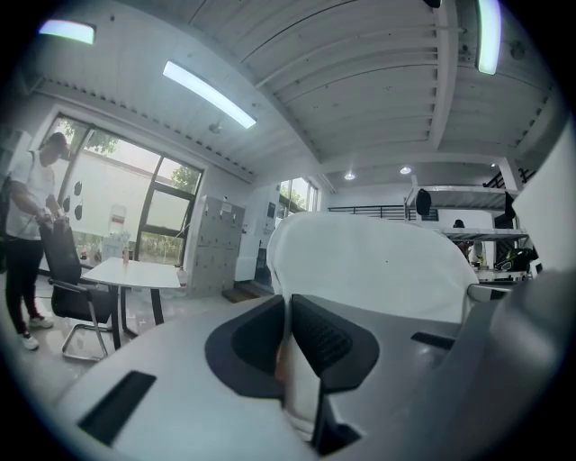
- Of pixel (367, 182) and pixel (314, 102), is the latter farther from the camera? Answer yes or no.
- no
- Checking: how far is pixel (188, 218) from my camera right now? Roughly is fine.
- about 2.8 m
- When you look at this picture and think about how far things are from the camera, which would you say is nearer, pixel (169, 206) or pixel (365, 192)?
- pixel (169, 206)
- I need to know which is nearer the camera, pixel (227, 228) or pixel (281, 110).
- pixel (281, 110)
